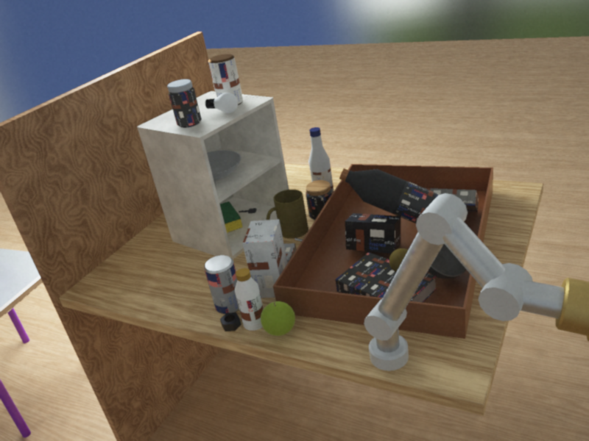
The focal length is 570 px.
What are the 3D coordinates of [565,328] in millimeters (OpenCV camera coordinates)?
(356, 141, 745)

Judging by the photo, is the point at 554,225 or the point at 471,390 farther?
the point at 554,225

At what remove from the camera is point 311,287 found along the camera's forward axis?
131.9 centimetres

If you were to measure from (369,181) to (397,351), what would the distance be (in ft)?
1.528

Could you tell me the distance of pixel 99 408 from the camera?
1.977m

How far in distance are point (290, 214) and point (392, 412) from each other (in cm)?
75.0

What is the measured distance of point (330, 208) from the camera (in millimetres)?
1529

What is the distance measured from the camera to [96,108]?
1.485 metres

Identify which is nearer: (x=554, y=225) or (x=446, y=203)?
(x=446, y=203)

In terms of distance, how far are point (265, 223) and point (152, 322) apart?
34.5 cm

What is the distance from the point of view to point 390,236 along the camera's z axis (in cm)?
134.7

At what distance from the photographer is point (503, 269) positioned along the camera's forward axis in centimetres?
78.8

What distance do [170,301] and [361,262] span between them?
0.464 meters

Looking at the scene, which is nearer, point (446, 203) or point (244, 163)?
point (446, 203)

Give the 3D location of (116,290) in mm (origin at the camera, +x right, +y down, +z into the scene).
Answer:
(-449, 178, 1434)

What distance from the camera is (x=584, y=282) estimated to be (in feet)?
2.451

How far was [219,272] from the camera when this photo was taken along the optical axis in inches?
48.10
